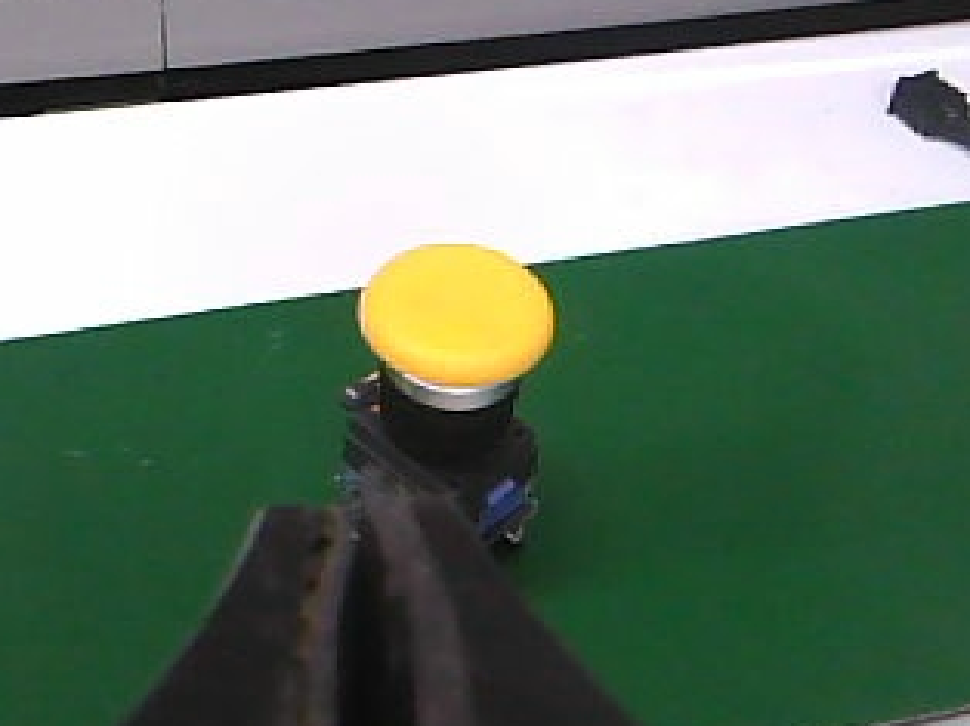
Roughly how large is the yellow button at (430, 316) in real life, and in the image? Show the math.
Real span ≈ 3.7 cm
Edges: (359, 316), (551, 316)
Span in the image = 551 − 359 = 192 px
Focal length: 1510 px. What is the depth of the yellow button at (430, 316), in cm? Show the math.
Distance from the camera = focal length × real span ÷ span in the image = 1510 × 3.7 ÷ 192 = 29.1 cm
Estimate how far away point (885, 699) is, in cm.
32.1
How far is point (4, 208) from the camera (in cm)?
52.9
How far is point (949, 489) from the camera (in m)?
0.364
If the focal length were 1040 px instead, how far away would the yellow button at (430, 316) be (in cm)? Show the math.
Distance from the camera = focal length × real span ÷ span in the image = 1040 × 3.7 ÷ 192 = 20.0 cm
